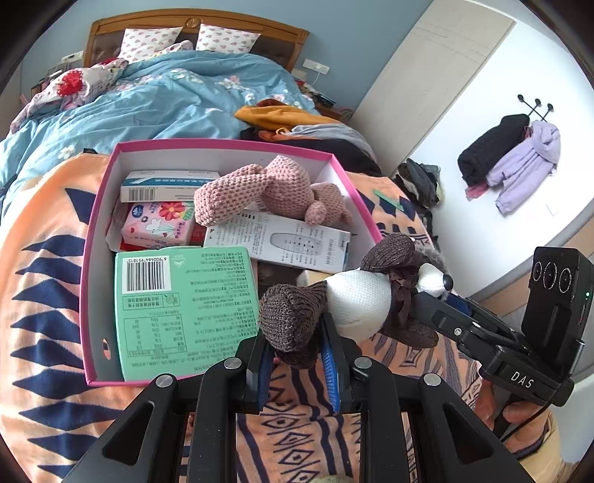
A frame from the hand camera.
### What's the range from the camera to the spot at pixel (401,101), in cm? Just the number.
146.4

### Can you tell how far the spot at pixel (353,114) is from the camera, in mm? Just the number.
2004

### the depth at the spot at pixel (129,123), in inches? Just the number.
16.1

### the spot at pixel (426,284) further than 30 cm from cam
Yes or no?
no

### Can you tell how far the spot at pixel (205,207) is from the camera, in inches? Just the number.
5.9

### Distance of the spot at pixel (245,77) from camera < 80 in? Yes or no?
yes

